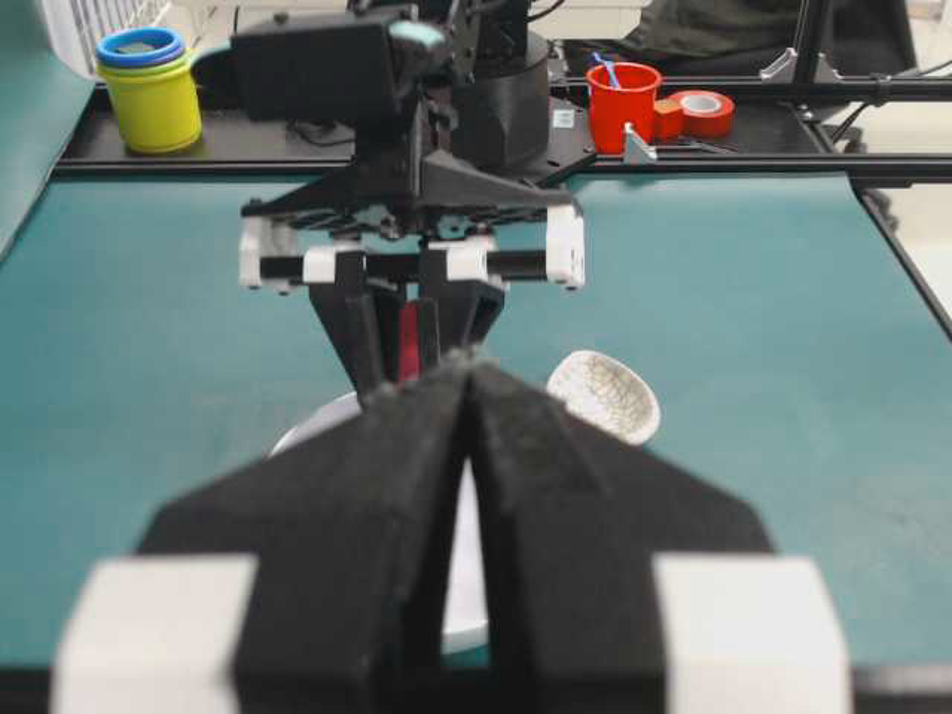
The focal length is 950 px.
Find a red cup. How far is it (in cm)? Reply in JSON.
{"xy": [624, 101], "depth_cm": 79.9}
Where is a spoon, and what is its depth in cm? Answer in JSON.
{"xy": [409, 339], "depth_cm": 37.5}
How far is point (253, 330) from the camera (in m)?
0.623
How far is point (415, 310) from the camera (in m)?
0.376
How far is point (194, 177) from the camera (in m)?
0.794
